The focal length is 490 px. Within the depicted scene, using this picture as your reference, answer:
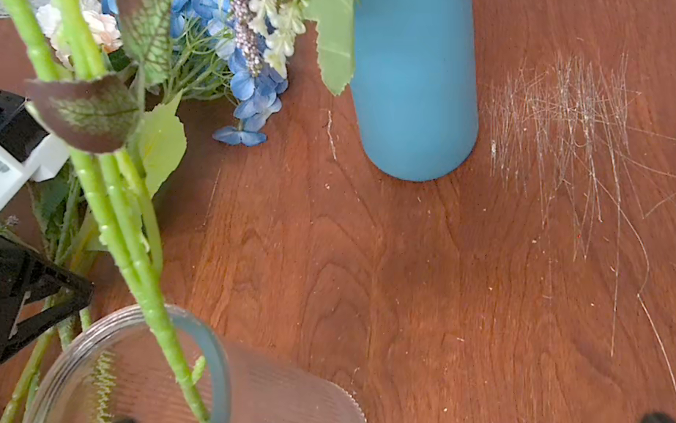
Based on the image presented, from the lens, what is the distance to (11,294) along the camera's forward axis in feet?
1.035

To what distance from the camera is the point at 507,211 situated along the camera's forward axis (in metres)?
0.373

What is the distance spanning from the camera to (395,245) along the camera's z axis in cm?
38.4

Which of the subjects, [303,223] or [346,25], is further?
[303,223]

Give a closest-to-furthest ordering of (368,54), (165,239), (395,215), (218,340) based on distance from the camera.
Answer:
(218,340)
(368,54)
(395,215)
(165,239)

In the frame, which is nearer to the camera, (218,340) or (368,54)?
(218,340)

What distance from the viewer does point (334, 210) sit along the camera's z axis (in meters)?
0.411

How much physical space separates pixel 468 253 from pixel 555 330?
78 millimetres

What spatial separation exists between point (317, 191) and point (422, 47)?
0.569 feet

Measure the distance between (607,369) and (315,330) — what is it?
0.651 feet

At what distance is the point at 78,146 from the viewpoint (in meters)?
0.117

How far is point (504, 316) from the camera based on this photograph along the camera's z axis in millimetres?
340

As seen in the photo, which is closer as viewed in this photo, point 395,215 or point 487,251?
point 487,251

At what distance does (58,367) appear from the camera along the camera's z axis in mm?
179

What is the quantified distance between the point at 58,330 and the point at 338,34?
0.338 meters

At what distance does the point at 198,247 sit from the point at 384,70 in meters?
0.220

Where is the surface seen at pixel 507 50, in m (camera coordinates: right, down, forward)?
(0.160, -0.142, 0.440)

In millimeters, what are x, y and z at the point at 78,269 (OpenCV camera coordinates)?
(-207, 41, 429)

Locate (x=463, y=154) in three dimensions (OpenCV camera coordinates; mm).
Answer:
(99, -43, 380)

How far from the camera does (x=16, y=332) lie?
1.123ft

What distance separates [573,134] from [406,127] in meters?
0.154

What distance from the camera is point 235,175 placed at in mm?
450

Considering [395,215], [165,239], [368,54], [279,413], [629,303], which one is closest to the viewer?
[279,413]
